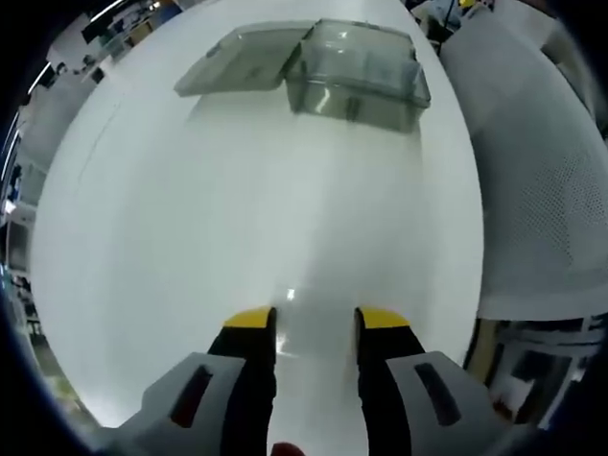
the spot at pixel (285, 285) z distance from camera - 13.2 centimeters.
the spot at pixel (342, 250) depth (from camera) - 13.5 centimeters.
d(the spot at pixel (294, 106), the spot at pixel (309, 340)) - 18.5 centimeters.
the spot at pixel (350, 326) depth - 12.3 centimeters.
